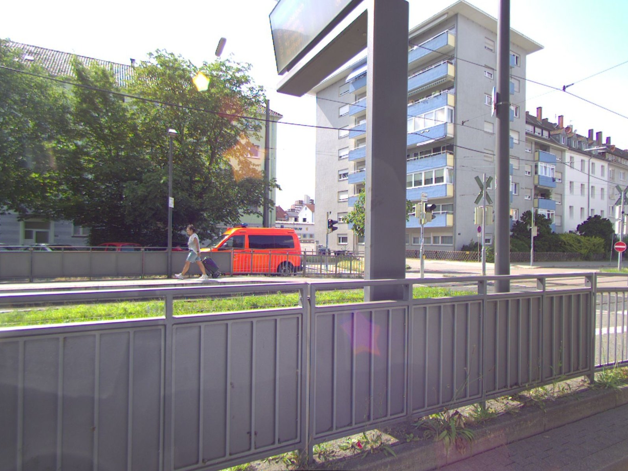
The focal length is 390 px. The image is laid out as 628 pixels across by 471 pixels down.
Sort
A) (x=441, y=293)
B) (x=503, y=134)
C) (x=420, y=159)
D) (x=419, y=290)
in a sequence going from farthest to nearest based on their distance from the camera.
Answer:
(x=420, y=159) → (x=419, y=290) → (x=441, y=293) → (x=503, y=134)

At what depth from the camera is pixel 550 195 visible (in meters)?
48.2

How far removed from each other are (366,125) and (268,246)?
546 inches

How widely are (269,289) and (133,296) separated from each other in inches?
143

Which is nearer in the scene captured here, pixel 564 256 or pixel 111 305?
pixel 111 305

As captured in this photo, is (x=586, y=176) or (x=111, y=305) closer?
(x=111, y=305)

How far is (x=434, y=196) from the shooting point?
125 feet

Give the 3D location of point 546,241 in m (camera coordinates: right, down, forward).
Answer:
(22.77, 0.57, 37.65)

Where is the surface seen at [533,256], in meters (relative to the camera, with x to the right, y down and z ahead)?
(20.48, 1.86, 35.87)

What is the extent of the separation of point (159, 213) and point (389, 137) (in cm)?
1972

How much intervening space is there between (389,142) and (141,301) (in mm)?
8020

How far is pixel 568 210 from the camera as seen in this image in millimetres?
51962

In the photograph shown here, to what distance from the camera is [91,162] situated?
20.6 meters

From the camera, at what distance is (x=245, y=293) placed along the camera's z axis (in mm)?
10463

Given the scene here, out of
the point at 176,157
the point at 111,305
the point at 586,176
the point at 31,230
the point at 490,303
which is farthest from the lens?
the point at 586,176

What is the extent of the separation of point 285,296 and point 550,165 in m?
50.0

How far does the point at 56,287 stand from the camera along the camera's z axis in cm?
911

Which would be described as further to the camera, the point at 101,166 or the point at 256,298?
the point at 101,166

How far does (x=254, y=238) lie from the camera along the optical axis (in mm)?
16165

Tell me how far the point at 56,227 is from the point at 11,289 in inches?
1105

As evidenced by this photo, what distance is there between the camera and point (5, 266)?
1064cm

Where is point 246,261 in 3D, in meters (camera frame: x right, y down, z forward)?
(-2.71, 1.04, 15.63)

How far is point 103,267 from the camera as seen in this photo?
38.5ft
